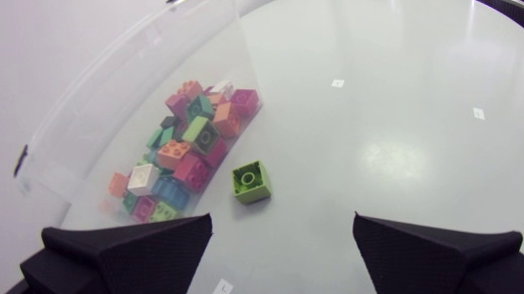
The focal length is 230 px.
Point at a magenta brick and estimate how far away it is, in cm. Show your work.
Position in the image: (192, 173)
Endpoints: (185, 184), (201, 159)
Size in pixels = sqrt((201 - 185)^2 + (184 - 159)^2) = 30 px
Actual size: about 3.1 cm
Distance = focal length * actual size / size in pixels = 230 * 3.1 / 30 = 23.8 cm
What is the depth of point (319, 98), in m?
0.283
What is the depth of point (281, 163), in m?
0.241
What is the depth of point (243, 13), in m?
0.685
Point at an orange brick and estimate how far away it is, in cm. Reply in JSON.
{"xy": [174, 150], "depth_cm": 19.2}
